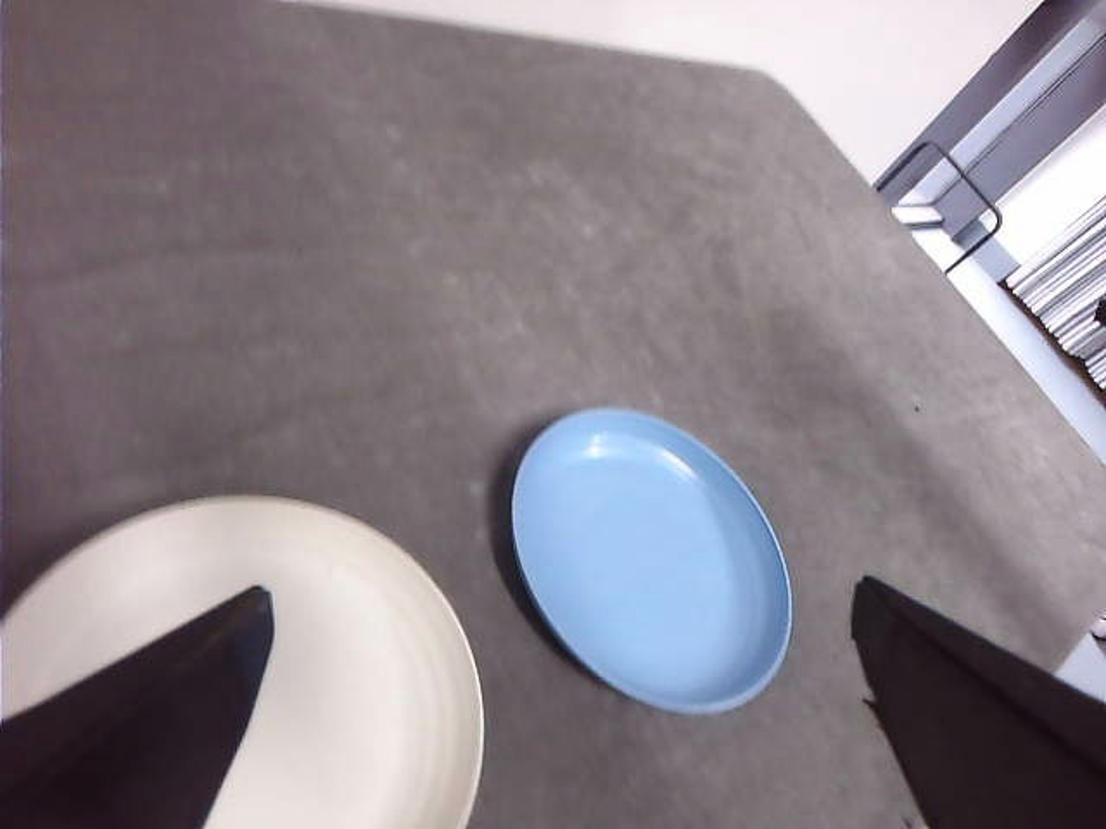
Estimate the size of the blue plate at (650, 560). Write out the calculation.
Real size ≈ 19.9 cm
Edge pixels: (534, 443), (770, 679)
Size in the image = √((770 − 534)² + (679 − 443)²) = 334 px
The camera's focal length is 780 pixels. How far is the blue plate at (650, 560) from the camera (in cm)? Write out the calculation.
Depth = focal length × real size ÷ size in the image = 780 × 19.9 ÷ 334 = 46.5 cm
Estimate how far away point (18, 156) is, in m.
0.453
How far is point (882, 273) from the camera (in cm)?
92.0
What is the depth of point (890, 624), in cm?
10.7
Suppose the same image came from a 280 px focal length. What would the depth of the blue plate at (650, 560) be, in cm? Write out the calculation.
Depth = focal length × real size ÷ size in the image = 280 × 19.9 ÷ 334 = 16.7 cm
